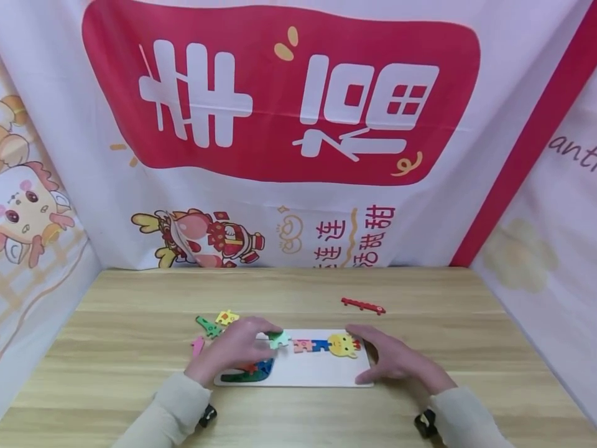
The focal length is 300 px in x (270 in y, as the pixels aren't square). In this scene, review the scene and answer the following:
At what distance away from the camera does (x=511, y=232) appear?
73.1 cm

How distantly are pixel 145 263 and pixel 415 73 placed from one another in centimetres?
79.1

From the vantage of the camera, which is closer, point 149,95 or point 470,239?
point 149,95

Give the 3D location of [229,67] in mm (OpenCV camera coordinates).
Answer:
(-114, -288, 486)

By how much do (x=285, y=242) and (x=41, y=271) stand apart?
524mm

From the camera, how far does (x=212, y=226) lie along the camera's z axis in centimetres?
75.1

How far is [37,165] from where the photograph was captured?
1.798ft

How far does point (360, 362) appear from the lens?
60.8cm

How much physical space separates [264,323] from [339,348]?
0.181 metres

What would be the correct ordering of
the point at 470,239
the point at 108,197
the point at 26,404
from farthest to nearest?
the point at 470,239 > the point at 108,197 > the point at 26,404

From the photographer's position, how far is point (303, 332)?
64.7 centimetres

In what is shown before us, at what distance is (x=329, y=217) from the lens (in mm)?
709

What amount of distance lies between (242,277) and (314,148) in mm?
426

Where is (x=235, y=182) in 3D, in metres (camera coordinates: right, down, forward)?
(-0.136, -0.098, 0.628)

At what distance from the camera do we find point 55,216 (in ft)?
1.883

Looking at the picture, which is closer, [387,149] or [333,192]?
[387,149]

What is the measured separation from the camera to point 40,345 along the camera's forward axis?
0.578 m

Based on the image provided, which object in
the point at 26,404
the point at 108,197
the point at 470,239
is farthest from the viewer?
the point at 470,239

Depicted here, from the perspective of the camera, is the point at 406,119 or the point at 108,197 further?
the point at 108,197

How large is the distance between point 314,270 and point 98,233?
0.569 meters

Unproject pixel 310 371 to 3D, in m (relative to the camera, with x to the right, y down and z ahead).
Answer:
(0.022, 0.319, 0.586)

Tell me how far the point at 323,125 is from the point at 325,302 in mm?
449

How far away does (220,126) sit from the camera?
0.545 m
